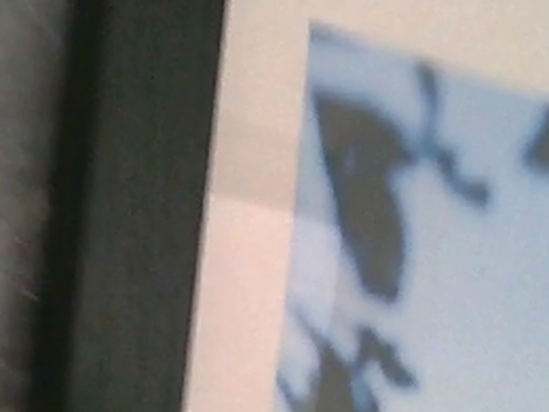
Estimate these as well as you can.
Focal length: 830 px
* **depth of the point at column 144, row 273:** 0.136 m
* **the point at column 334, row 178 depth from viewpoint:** 0.162 m
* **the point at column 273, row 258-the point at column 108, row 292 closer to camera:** the point at column 108, row 292
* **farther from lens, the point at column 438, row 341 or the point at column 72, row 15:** the point at column 438, row 341
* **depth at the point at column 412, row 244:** 0.174 m
